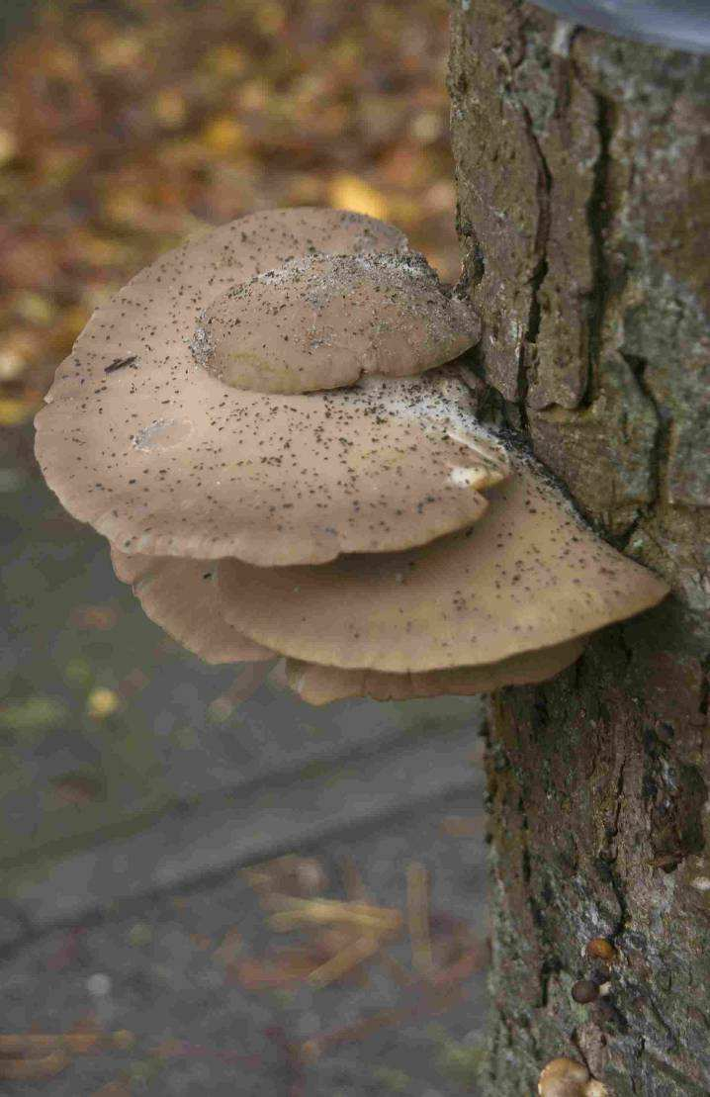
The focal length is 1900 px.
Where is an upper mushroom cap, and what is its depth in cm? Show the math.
Position in the image: (270, 466)
Endpoints: (43, 466), (507, 466)
Size in the image = 507 - 43 = 464 px
Physical size ≈ 10.9 cm
Depth = focal length × physical size / size in the image = 1900 × 10.9 / 464 = 44.6 cm
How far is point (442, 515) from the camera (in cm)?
43.0
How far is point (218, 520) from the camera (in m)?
0.431
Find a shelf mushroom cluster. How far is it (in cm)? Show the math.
Position in the image: (321, 472)
Endpoints: (98, 310), (576, 656)
Size in the image = √((576 - 98)² + (656 - 310)²) = 590 px
Physical size ≈ 14.1 cm
Depth = focal length × physical size / size in the image = 1900 × 14.1 / 590 = 45.4 cm
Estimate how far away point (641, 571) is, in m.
0.438
